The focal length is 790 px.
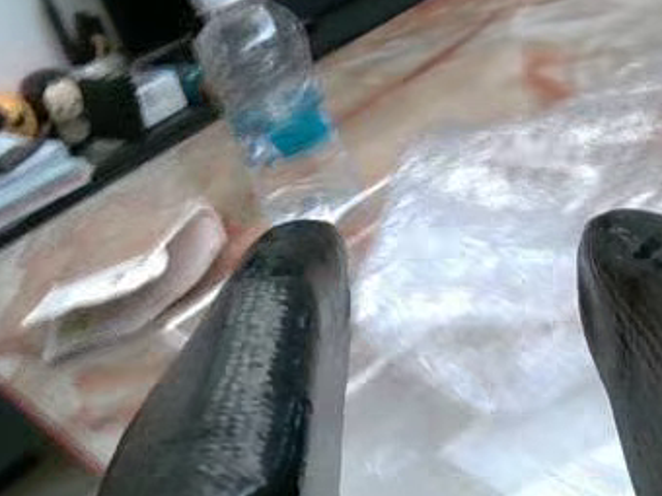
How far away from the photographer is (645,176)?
34.1 cm

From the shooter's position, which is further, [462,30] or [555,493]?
[462,30]

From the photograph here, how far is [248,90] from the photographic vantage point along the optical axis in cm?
39.6

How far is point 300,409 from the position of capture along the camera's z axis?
2.40 inches

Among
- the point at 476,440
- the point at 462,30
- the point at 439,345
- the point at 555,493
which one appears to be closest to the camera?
the point at 555,493

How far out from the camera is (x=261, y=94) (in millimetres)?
398

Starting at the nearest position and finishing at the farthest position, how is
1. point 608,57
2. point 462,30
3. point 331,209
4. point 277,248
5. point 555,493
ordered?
point 277,248, point 555,493, point 331,209, point 608,57, point 462,30

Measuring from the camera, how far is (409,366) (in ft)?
0.964

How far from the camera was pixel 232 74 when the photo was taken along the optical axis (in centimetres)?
39.4

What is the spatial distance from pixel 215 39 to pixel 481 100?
0.756 ft

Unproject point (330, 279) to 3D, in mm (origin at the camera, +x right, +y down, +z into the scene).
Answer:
(0, 3, 80)

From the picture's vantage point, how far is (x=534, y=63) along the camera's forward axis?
0.599 m

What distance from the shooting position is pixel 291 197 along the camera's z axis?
1.345 ft

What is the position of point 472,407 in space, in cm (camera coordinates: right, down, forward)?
(4.8, 5.5, 26.2)

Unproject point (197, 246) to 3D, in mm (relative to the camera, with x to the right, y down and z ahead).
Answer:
(-74, 0, 453)

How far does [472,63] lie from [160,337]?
37.7 centimetres

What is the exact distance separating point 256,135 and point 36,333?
7.56 inches

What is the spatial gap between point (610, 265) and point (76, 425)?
0.329 meters

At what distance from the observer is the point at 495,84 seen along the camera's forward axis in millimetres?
584

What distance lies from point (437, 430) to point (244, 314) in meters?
0.202

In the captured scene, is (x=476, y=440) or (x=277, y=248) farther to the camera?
(x=476, y=440)

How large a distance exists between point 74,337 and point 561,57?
0.390 m

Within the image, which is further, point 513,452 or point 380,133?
point 380,133
